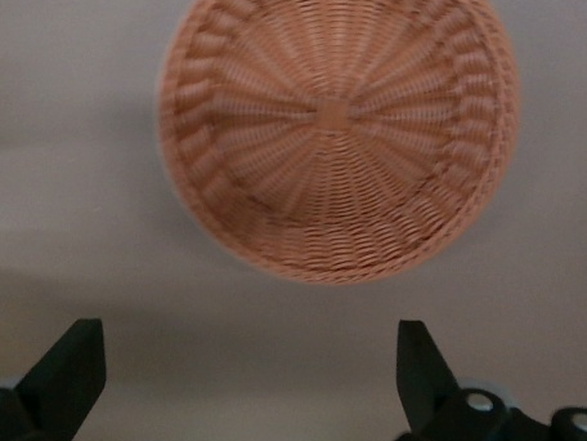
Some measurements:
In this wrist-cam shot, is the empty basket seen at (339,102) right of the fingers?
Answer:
yes
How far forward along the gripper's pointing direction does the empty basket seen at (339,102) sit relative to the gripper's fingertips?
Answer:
301mm
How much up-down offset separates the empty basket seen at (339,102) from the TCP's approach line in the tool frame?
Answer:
up: 62mm
